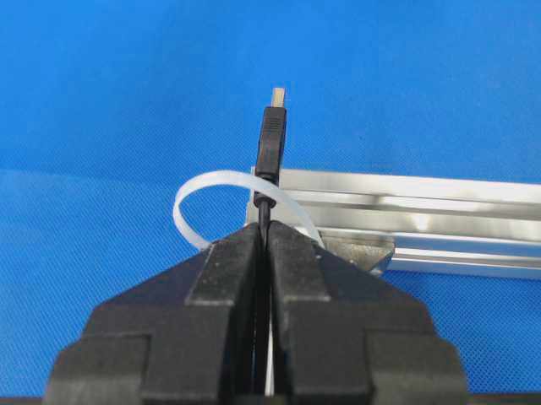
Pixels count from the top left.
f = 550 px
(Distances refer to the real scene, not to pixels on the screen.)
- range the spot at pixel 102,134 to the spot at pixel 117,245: 6.1 cm
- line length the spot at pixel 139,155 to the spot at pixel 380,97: 11.8 cm
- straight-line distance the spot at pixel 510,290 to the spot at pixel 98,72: 21.6 cm
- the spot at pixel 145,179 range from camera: 24.3 cm
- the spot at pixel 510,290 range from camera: 20.9 cm
